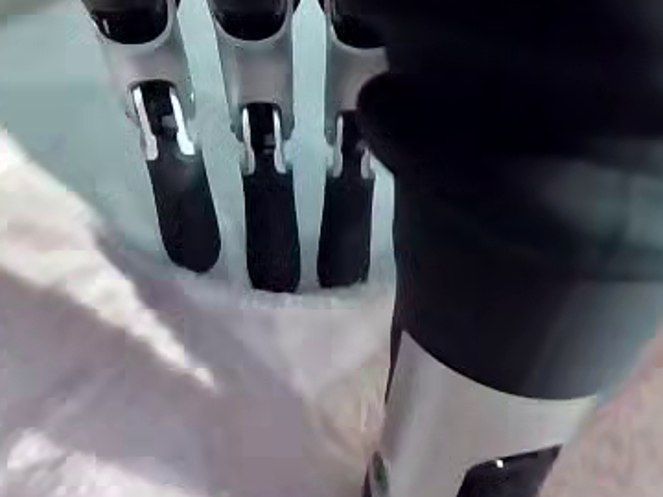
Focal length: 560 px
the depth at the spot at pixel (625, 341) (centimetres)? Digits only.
6.4
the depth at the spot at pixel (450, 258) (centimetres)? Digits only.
6.7
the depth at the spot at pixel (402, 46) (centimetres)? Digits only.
5.8
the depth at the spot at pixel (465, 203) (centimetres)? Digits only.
6.0
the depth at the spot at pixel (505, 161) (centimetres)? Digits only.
5.6
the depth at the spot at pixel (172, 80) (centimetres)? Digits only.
12.8
